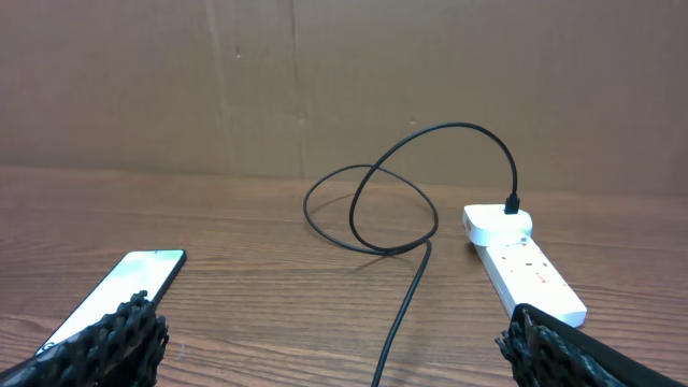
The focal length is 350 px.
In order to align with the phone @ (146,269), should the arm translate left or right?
left
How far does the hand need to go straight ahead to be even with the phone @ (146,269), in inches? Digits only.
10.0
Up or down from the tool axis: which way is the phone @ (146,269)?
down
